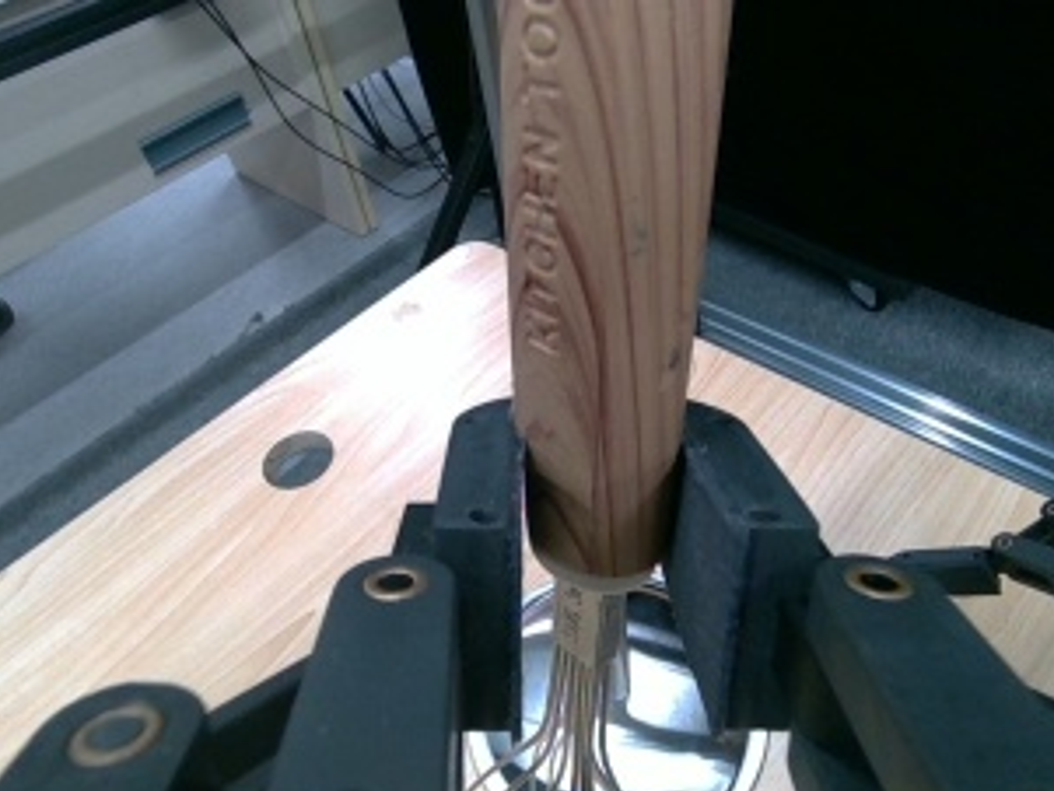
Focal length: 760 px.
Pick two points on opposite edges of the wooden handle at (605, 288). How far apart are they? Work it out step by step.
True span: about 2.0 cm
Edge pixels: (512, 288), (695, 288)
Apparent span = 695 - 512 = 183 px
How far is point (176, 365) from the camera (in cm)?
150.2
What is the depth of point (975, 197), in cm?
106.2
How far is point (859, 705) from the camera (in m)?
0.06
